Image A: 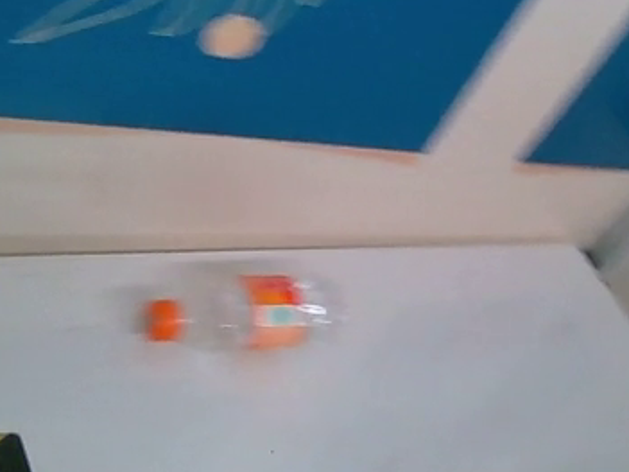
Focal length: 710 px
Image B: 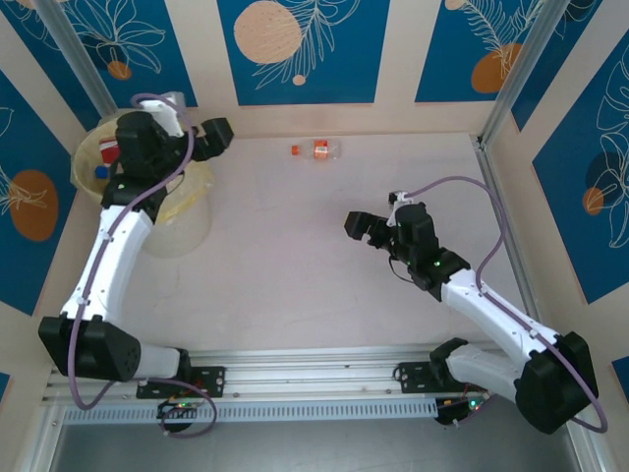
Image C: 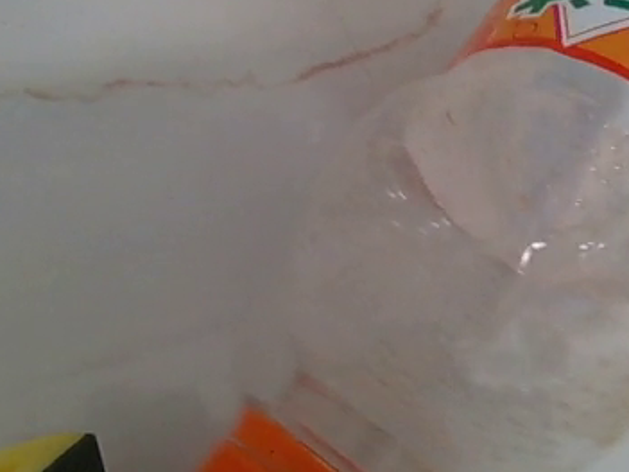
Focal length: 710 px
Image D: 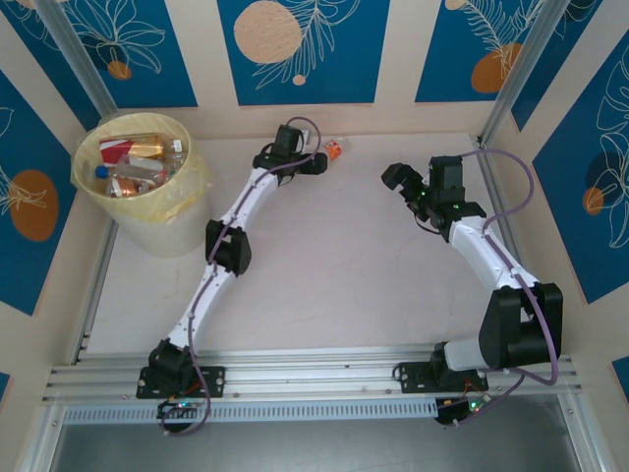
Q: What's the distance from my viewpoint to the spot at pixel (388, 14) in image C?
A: 14.7 cm
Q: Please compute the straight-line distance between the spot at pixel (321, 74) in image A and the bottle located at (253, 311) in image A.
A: 18.5 cm
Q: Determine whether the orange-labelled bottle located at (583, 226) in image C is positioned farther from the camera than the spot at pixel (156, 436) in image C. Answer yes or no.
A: No
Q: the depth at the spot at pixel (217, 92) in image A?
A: 50.8 cm
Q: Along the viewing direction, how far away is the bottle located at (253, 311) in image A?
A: 53.8 cm
